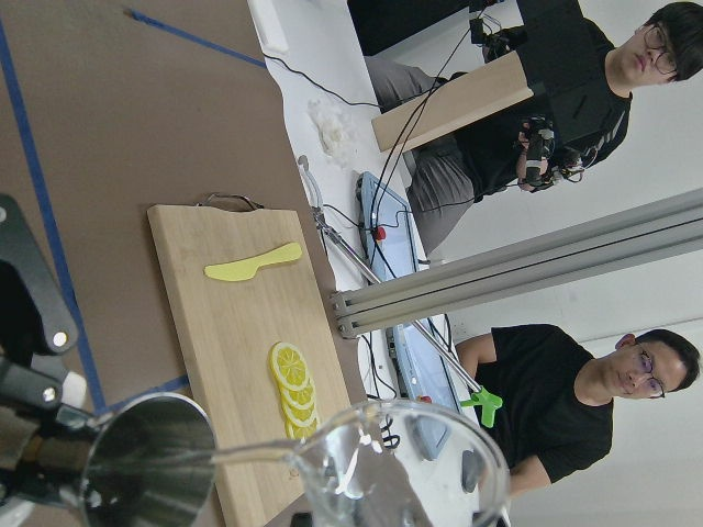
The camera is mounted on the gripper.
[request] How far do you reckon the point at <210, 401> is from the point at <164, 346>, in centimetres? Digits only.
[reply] 6.8
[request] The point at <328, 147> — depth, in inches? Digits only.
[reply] 42.8
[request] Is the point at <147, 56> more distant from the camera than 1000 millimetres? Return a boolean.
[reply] false
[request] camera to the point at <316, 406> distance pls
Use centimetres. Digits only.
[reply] 61.4
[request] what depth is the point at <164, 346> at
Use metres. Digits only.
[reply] 0.477
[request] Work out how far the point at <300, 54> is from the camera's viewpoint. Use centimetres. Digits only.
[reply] 111.7
